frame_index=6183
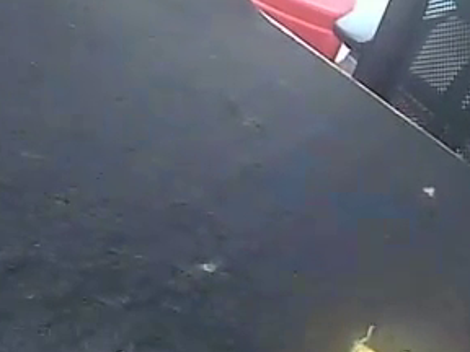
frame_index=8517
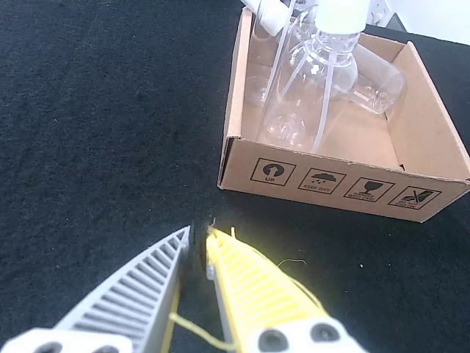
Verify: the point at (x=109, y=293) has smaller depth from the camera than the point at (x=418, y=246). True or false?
true
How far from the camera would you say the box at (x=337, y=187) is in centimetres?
21.3
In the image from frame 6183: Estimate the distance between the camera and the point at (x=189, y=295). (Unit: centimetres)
27.6
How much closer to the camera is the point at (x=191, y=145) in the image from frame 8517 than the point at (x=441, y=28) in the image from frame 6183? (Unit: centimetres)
32.5
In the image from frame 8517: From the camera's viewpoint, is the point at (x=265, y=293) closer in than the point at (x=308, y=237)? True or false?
true
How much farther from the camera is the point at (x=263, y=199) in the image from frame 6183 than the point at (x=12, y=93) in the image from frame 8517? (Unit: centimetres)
9.1
